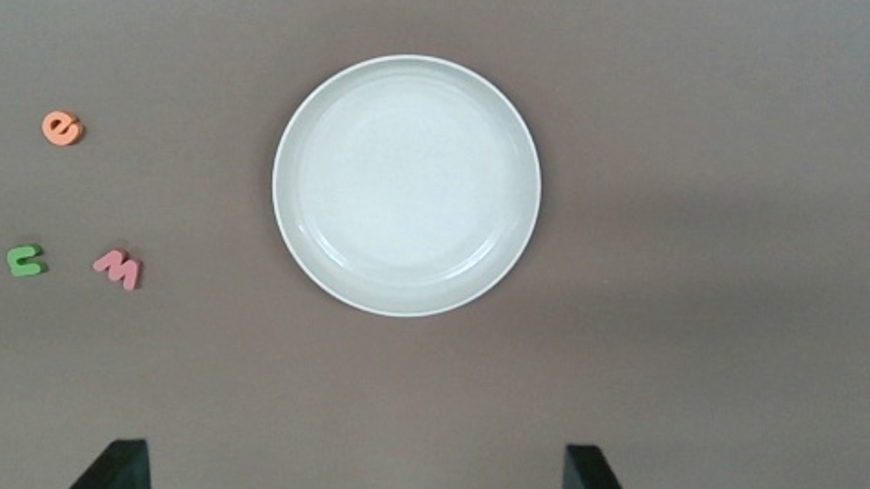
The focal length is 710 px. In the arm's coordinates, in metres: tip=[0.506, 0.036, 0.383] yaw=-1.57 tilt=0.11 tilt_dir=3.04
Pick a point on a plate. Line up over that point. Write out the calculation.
Plate: at (407, 179)
Where the gripper would land: (395, 171)
Gap right in the image ~ 0.010 m
Gap up in the image ~ -0.006 m
Image right, in the arm's axes = (cos(yaw), sin(yaw)) = (cos(-1.57), sin(-1.57)) = (0.001, -1.000)
Image up, in the arm's axes = (-sin(yaw), cos(yaw)) = (1.000, 0.001)
Move = gap right * image right + gap up * image up = 0.010 * (0.001, -1.000) + (-0.006) * (1.000, 0.001) = (-0.006, -0.010) m
New position = tip + move = (0.506, 0.036) + (-0.006, -0.010) = (0.500, 0.026) m
Length of the move = sqrt((-0.006)**2 + (-0.010)**2) = 0.012 m
Lined up to begin with (within 0.02 m)? 0.012 < 0.02, so yes
